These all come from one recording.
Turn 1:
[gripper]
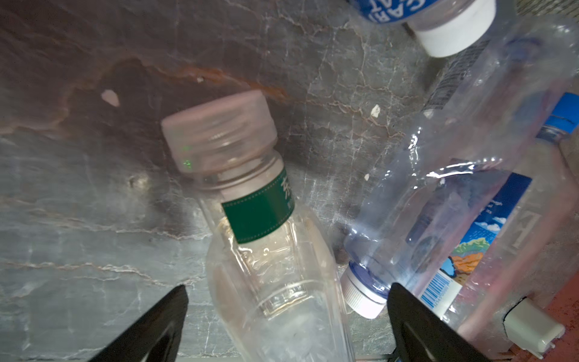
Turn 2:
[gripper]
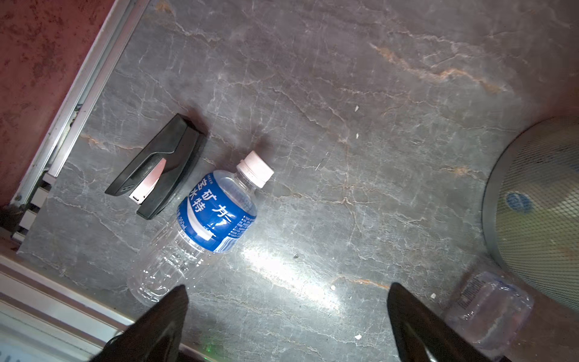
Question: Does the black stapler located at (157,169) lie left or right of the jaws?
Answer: left

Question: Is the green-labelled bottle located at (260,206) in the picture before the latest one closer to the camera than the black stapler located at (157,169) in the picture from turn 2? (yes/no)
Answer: yes

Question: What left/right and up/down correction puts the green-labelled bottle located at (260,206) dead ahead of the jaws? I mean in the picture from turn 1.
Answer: left 10 mm, then up 45 mm

